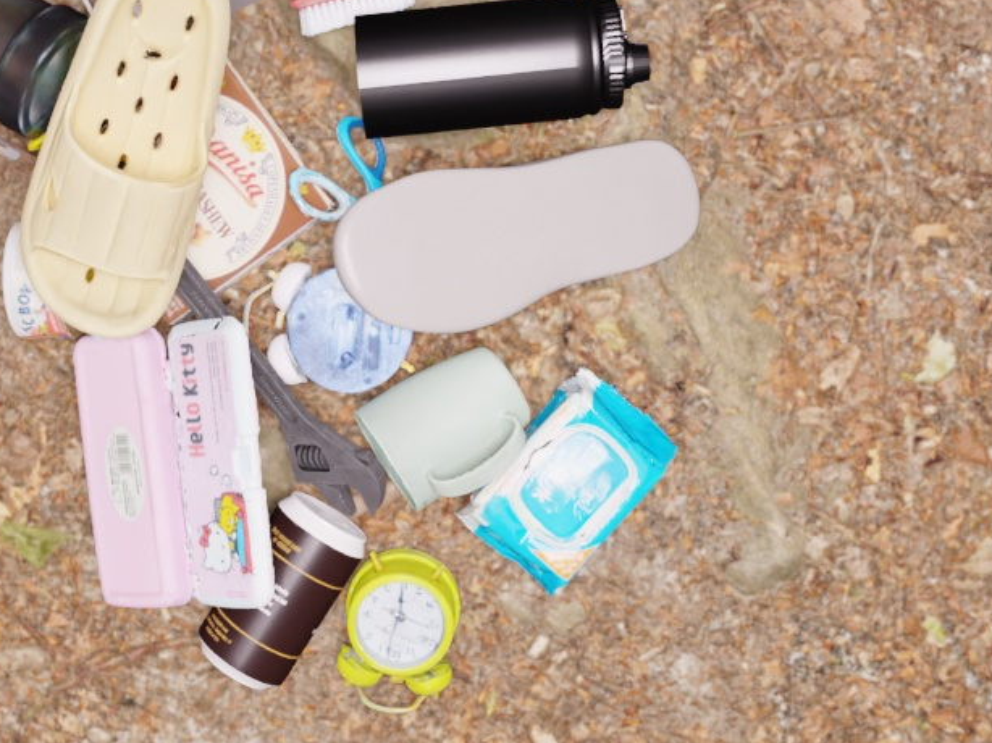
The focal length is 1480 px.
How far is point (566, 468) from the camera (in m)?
1.01
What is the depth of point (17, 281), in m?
1.03
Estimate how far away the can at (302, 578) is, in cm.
105.1
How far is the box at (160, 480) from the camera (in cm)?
103.6
